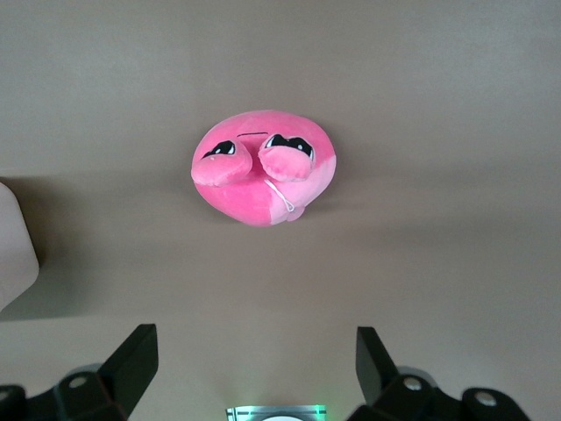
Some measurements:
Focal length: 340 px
Measured only along the gripper's pointing direction, how far away from the fingertips is the toy near [264, 162], in inches?
=> Approx. 6.8 inches.
how far up or down should you move the gripper, in its own frame, to line up on the toy near [264, 162], in inches?
=> 3.4 inches up.
